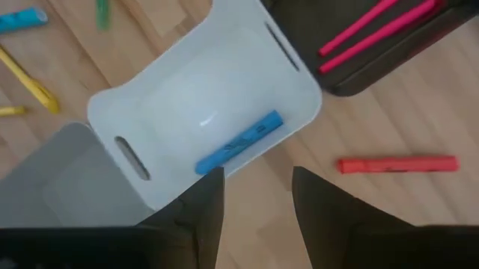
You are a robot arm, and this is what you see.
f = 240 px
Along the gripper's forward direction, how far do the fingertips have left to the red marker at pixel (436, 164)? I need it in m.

0.136

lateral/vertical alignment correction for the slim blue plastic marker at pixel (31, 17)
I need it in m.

0.275 to the left / 0.090 up

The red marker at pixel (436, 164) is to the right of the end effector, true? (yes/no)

Yes.

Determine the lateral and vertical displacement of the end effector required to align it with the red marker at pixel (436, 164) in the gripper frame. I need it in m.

0.202 to the right / 0.063 down

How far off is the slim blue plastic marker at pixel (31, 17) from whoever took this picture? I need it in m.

0.307

